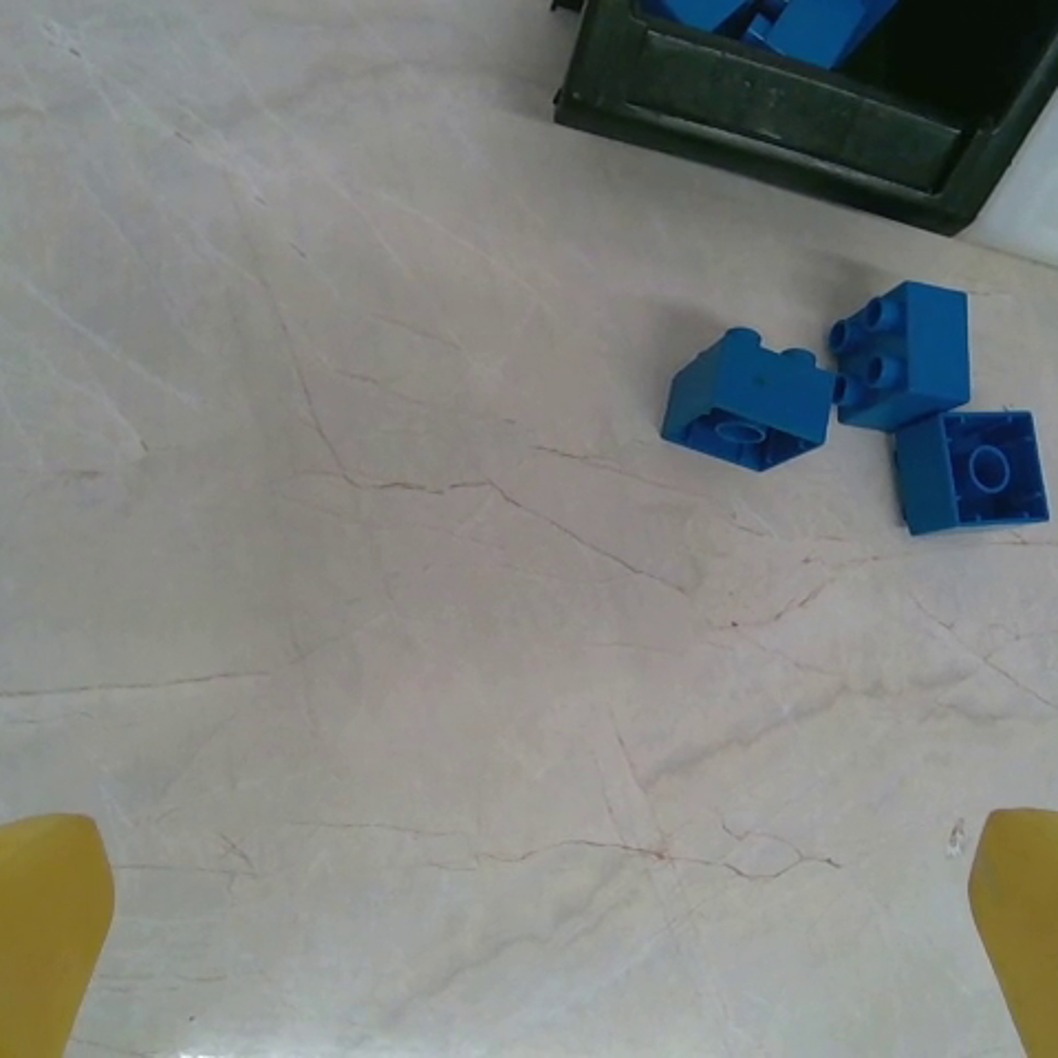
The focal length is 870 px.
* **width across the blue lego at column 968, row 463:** 3.8 cm.
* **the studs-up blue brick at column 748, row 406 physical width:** 4.1 cm.
